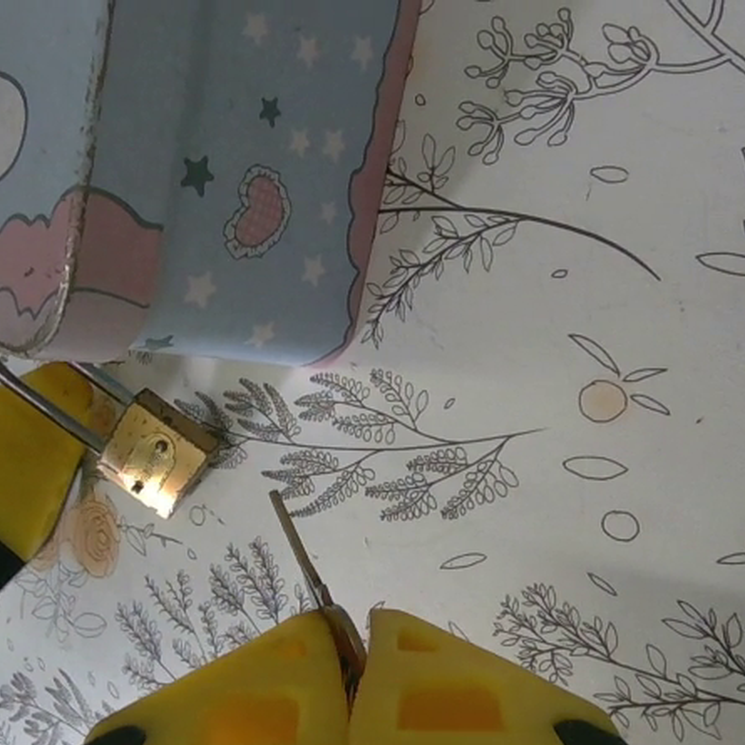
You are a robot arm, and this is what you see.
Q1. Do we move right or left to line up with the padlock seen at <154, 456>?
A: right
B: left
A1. B: left

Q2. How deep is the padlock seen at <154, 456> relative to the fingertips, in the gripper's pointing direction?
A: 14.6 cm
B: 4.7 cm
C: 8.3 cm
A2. C: 8.3 cm

